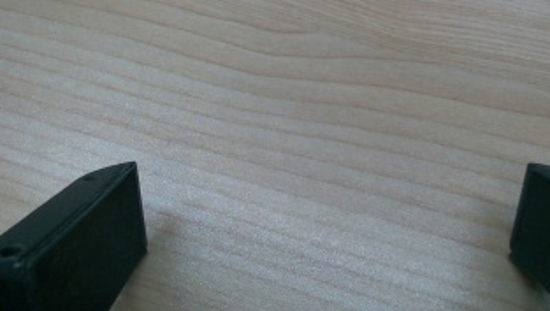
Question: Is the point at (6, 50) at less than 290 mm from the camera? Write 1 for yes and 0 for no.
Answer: 1

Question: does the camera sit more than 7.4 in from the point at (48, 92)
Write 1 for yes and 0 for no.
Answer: 0

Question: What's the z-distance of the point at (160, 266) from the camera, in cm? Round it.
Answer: 10

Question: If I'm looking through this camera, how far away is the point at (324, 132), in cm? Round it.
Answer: 11

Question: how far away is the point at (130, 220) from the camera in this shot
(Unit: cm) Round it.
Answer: 8

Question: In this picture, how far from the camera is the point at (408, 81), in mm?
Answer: 119

